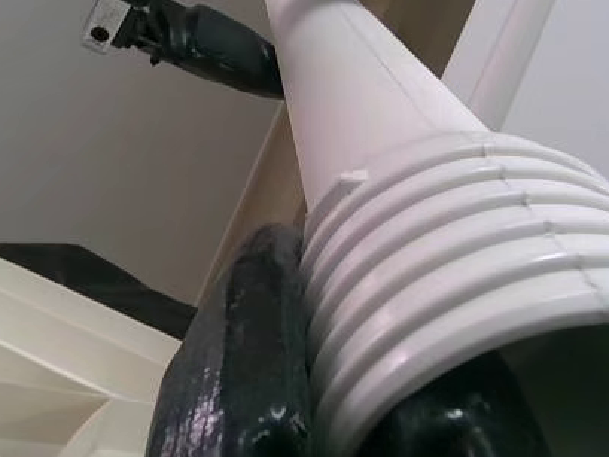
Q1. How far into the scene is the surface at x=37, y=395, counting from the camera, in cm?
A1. 30.8 centimeters, roughly.

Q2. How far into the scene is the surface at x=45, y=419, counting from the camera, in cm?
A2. 30.0 centimeters, roughly.

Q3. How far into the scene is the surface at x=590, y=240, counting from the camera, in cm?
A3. 6.1 centimeters, roughly.

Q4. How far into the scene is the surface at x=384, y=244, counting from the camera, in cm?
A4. 6.6 centimeters, roughly.

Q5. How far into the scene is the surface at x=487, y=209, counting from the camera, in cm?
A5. 6.4 centimeters, roughly.

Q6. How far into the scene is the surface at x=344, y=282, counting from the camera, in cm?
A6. 6.7 centimeters, roughly.

